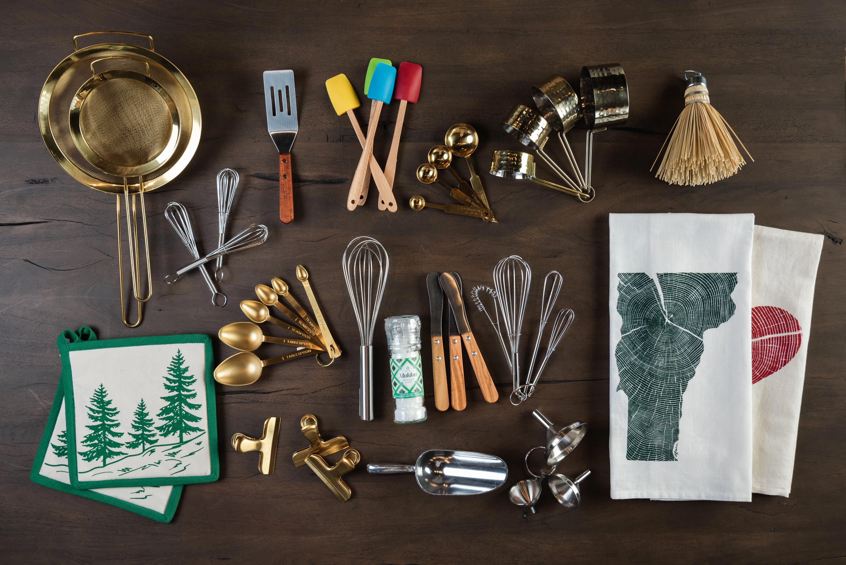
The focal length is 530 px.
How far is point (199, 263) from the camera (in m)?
0.69
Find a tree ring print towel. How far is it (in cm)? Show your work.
Pixel: (679, 356)
Endpoints: (679, 214), (682, 498)
Size in pixels = √((682 - 679)² + (498 - 214)²) = 284 px
Real size ≈ 37.1 cm
Distance = focal length · real size / size in pixels = 530 · 37.1 / 284 = 69.2 cm
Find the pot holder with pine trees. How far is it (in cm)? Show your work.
Pixel: (58, 463)
Endpoints: (50, 409), (156, 521)
Size in pixels = √((156 - 50)² + (521 - 409)²) = 154 px
Real size ≈ 20.7 cm
Distance = focal length · real size / size in pixels = 530 · 20.7 / 154 = 71.2 cm
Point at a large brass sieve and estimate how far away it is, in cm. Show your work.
Pixel: (122, 130)
Endpoints: (104, 31), (139, 323)
Size in pixels = √((139 - 104)² + (323 - 31)²) = 294 px
Real size ≈ 37.8 cm
Distance = focal length · real size / size in pixels = 530 · 37.8 / 294 = 68.1 cm
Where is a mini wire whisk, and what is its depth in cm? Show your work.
Pixel: (365, 305)
Endpoints: (365, 236), (367, 419)
Size in pixels = √((367 - 365)² + (419 - 236)²) = 183 px
Real size ≈ 24.6 cm
Distance = focal length · real size / size in pixels = 530 · 24.6 / 183 = 71.2 cm
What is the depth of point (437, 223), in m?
0.71
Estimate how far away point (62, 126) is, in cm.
67.6
